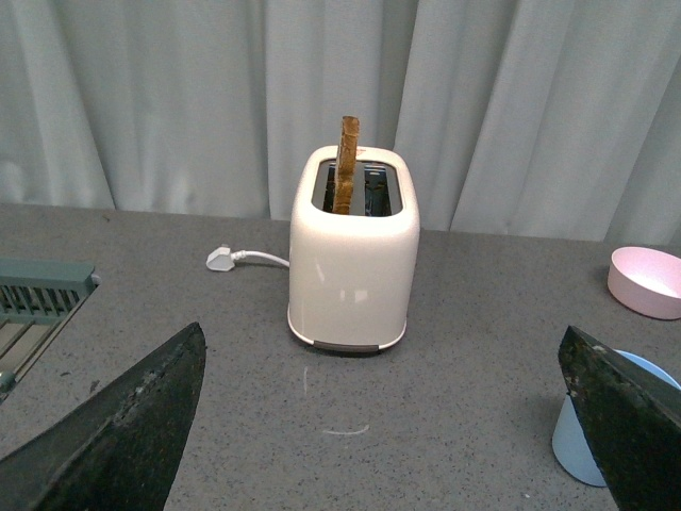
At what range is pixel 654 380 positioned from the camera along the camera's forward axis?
0.079 metres

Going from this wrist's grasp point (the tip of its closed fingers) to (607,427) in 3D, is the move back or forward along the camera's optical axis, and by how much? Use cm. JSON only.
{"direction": "back", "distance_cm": 1.8}

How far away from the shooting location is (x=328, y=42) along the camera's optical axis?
56.7 centimetres

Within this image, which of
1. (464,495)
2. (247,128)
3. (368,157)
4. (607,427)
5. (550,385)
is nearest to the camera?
(607,427)

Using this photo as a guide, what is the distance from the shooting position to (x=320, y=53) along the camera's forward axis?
1.900 ft

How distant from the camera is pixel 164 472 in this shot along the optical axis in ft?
0.268

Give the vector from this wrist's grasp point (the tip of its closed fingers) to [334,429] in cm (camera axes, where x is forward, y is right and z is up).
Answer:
(29.1, -1.5, -13.7)

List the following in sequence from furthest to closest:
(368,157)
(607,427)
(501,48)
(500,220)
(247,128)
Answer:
(500,220), (247,128), (501,48), (368,157), (607,427)

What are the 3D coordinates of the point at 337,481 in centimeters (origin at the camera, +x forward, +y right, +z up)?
(35.1, -0.2, -18.2)

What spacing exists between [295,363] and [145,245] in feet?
1.093

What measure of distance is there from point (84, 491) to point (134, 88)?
27.25 inches

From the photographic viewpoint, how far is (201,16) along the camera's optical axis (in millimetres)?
559

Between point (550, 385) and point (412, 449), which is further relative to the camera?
point (550, 385)

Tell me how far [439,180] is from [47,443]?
671 millimetres

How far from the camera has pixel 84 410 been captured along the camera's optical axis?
69mm

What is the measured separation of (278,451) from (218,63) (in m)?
0.509

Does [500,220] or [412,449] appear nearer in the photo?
[412,449]

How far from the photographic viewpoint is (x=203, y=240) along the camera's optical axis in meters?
0.656

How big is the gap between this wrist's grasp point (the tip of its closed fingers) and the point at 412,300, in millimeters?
465

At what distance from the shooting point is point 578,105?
0.595 m

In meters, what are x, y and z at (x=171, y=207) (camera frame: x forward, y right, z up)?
(0.732, -0.291, 0.094)

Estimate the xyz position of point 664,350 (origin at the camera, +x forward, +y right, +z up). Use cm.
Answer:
(50.3, 38.8, -10.6)

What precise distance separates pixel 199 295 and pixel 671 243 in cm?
77.0

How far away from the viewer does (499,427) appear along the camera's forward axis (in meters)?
0.404

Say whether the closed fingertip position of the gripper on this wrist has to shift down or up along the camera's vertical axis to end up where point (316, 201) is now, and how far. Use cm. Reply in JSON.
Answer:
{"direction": "up", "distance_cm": 7.7}

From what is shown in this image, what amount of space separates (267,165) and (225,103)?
11.3cm

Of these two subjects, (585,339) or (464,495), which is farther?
(464,495)
